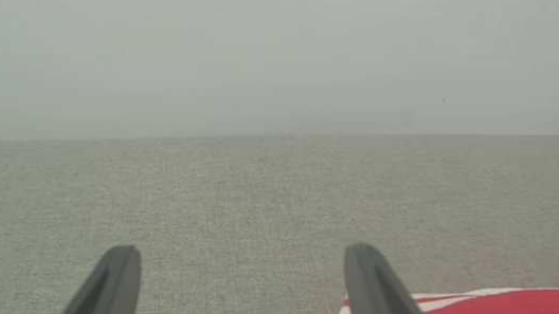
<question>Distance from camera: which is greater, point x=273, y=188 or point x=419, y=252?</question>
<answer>Point x=273, y=188.</answer>
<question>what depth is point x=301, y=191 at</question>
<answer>Depth: 370 millimetres.</answer>
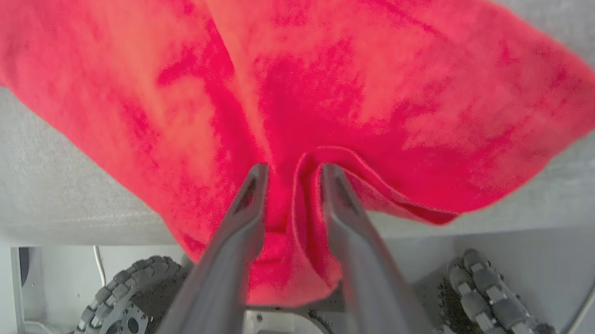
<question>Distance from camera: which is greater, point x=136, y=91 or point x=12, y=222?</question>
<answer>Point x=12, y=222.</answer>
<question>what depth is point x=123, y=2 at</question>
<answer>Depth: 141 millimetres.</answer>
